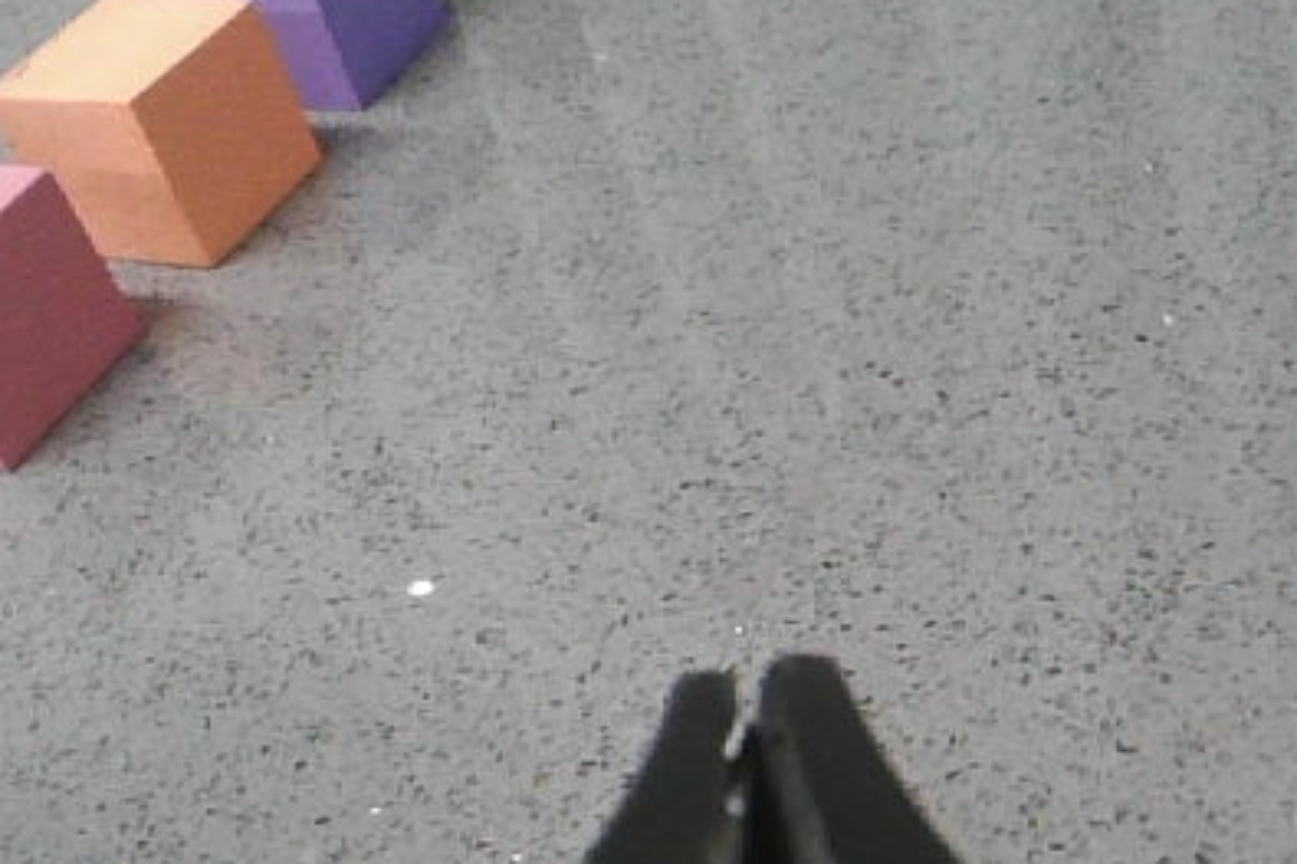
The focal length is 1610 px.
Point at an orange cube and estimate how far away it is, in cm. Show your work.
Position in the image: (159, 106)
Edges: (84, 16), (254, 229)
Size in the image = √((254 - 84)² + (229 - 16)²) = 273 px
True size ≈ 8.5 cm
Depth = focal length · true size / size in the image = 1610 · 8.5 / 273 = 50.1 cm
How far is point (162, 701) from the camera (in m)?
0.363
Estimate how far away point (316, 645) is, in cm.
36.5
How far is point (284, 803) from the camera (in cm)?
33.3
